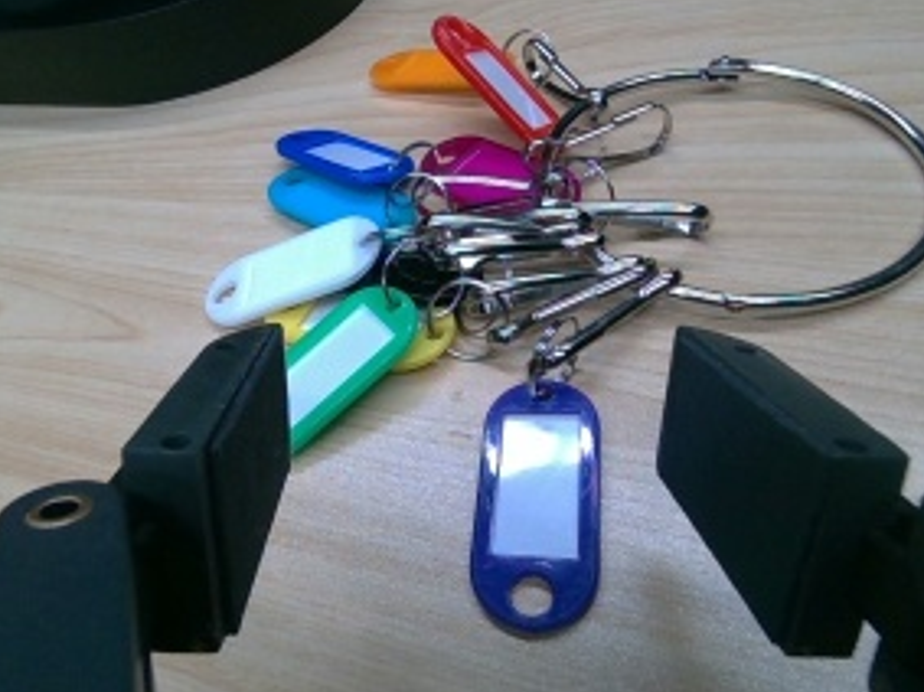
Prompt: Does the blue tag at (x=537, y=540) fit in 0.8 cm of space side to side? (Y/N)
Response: N

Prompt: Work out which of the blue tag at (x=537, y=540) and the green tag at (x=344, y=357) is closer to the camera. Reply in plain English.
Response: Should be the blue tag.

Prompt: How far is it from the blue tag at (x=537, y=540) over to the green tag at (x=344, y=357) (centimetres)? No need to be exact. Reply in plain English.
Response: roughly 5 cm

